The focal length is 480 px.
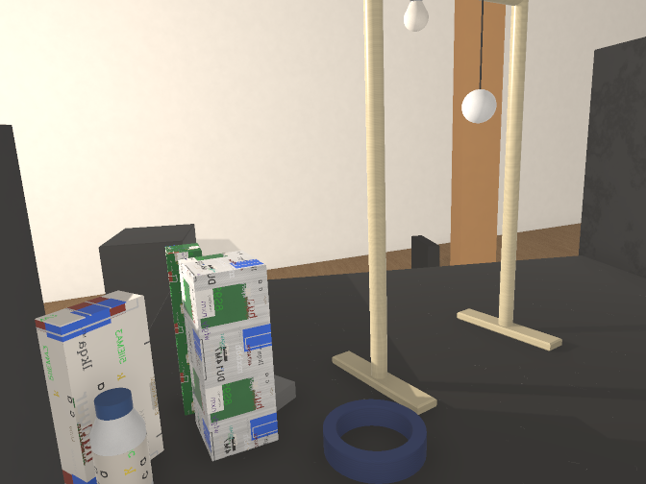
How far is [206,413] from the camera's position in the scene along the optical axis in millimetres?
465

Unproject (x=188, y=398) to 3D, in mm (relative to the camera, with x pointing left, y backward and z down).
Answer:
(155, -547, 180)

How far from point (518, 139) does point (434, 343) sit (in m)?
0.315

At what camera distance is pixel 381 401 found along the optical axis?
0.524m

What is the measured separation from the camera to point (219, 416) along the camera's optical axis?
465mm

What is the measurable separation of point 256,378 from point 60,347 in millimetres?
181

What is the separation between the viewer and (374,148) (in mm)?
535

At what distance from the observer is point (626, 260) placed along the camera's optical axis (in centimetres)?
102.5

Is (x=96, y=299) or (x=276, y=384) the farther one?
(x=276, y=384)

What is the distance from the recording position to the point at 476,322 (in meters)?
0.775

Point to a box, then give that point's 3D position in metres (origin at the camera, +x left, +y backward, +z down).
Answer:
(230, 350), at (0.090, -0.458, 0.105)

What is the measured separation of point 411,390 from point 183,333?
273 mm

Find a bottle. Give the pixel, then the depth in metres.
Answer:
(119, 440), 0.390 metres

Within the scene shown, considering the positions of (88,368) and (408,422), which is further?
(408,422)

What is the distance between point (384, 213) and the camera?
55.4 cm

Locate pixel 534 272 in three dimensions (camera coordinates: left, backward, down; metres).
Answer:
(-0.453, -1.045, 0.065)

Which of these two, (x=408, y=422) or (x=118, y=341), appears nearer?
(x=118, y=341)

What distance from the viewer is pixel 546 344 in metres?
0.681

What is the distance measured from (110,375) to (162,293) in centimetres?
198.1
